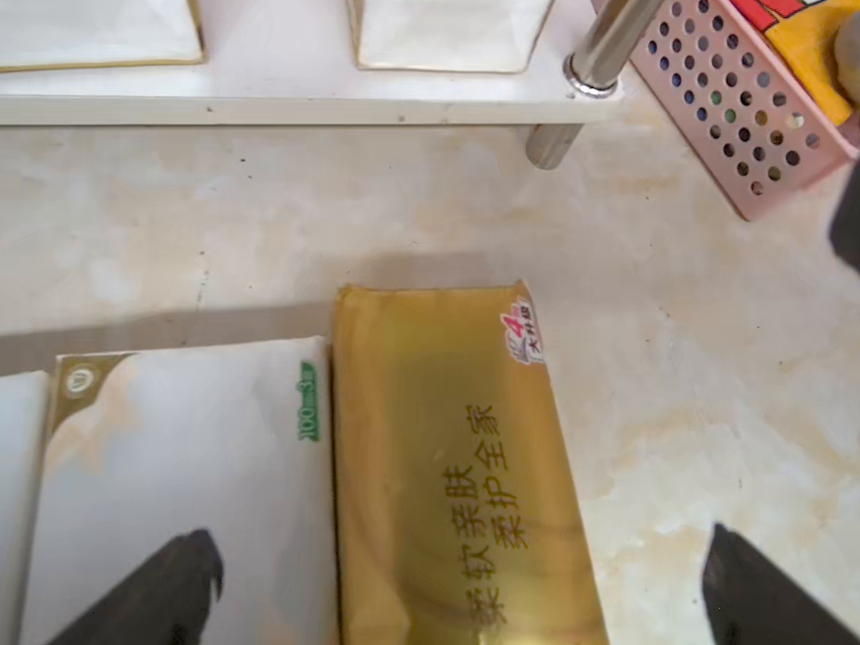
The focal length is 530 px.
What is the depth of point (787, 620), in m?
0.07
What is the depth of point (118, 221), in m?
0.25
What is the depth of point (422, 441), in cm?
16.7
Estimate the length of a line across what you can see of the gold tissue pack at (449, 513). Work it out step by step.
Actual size ≈ 7.8 cm
Endpoints: (338, 518), (578, 508)
Size in pixels = √((578 − 338)² + (518 − 508)²) = 240 px
